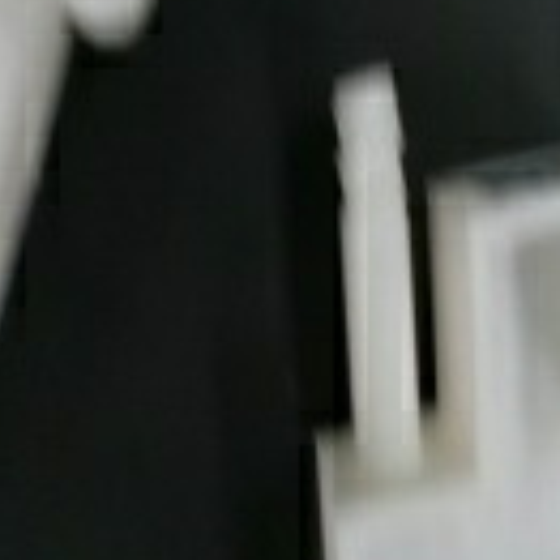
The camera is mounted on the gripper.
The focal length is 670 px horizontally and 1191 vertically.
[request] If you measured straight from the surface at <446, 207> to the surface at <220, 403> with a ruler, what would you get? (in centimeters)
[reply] 6.1 cm
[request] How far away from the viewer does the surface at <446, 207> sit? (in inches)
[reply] 6.2 in
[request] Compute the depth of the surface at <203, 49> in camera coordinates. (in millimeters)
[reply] 156 mm
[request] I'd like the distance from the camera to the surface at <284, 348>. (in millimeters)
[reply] 164 mm
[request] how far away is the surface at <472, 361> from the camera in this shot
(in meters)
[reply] 0.156 m
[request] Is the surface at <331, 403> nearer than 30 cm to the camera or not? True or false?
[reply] True
